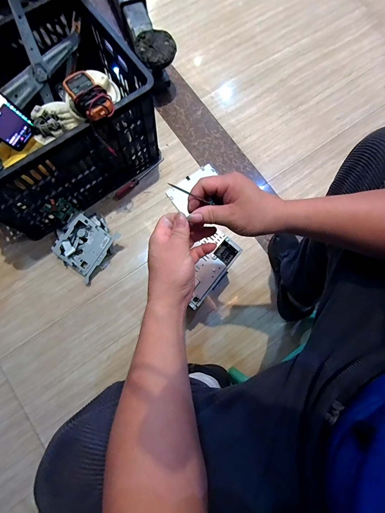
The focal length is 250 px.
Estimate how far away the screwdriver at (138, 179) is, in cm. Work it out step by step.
Opposite edges: (113, 199), (163, 158)
Physical size across the line of sight ≈ 20.6 cm
Size in pixels = √((163 - 113)² + (199 - 158)²) = 65 px
Distance from the camera = focal length × physical size / size in pixels = 250 × 20.6 / 65 = 79.2 cm
